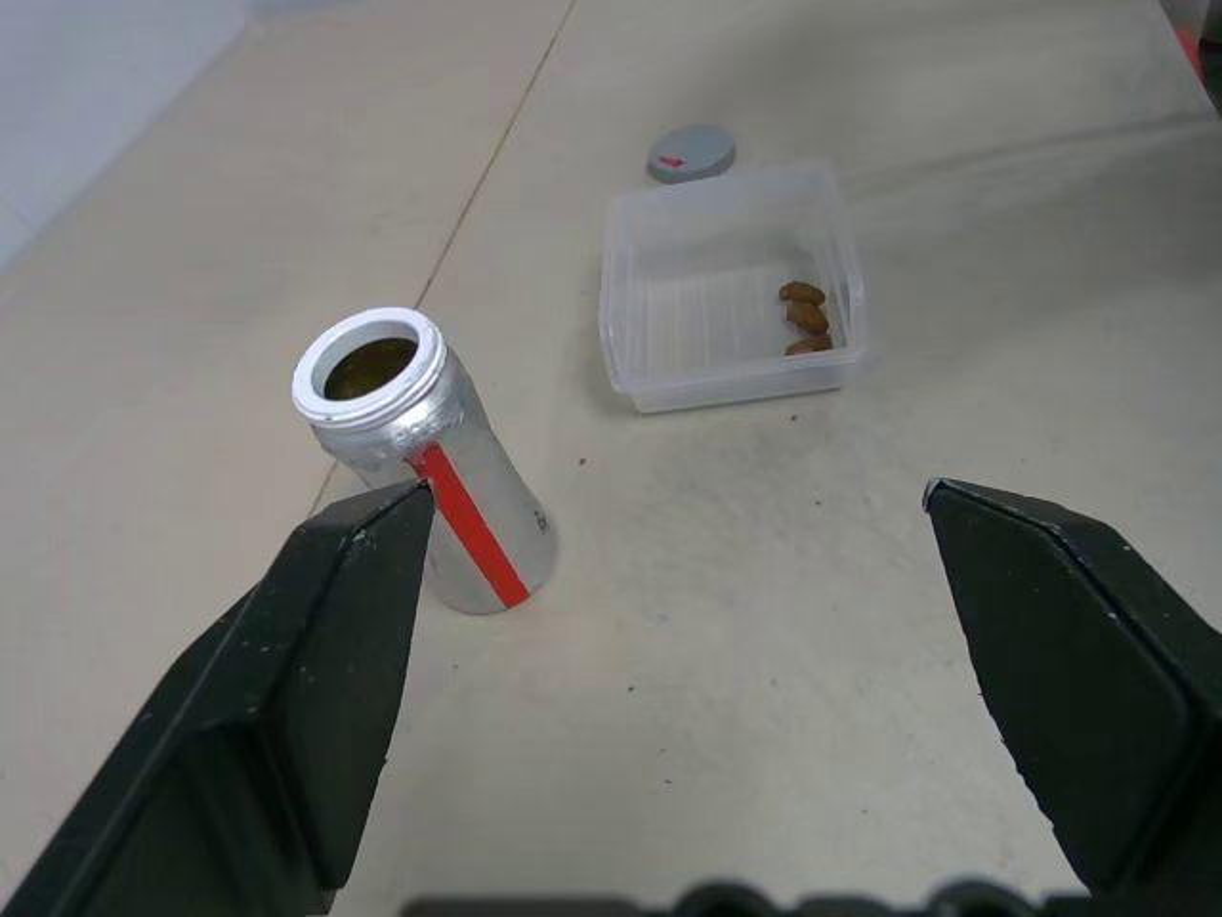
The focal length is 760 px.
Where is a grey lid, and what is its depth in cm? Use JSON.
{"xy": [690, 153], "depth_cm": 42.4}
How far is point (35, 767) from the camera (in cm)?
28.5
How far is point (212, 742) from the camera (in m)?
0.057
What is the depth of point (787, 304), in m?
0.341
